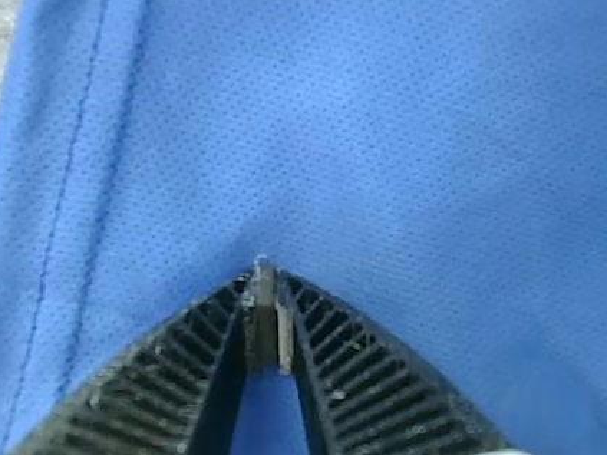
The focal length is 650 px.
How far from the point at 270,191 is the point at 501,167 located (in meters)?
0.042

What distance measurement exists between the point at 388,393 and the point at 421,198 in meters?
0.039

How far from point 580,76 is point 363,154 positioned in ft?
0.134

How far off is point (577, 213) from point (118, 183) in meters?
0.083

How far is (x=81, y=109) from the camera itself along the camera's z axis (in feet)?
0.366

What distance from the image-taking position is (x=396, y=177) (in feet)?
0.384

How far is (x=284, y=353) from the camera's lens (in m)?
0.113

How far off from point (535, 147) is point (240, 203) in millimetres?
54

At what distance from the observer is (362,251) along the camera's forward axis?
120 millimetres

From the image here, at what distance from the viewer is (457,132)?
116 millimetres

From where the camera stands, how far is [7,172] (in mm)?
114

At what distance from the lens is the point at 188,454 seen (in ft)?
0.280

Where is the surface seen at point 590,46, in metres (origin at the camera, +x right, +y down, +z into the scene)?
(0.051, -0.032, 0.114)

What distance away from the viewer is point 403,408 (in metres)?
0.090

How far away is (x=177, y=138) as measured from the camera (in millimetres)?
114

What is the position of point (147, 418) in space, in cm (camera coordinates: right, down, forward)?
(-2.1, 2.5, 8.9)

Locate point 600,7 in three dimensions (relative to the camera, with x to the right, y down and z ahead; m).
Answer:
(0.052, -0.039, 0.113)

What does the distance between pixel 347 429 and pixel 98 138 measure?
2.50 inches
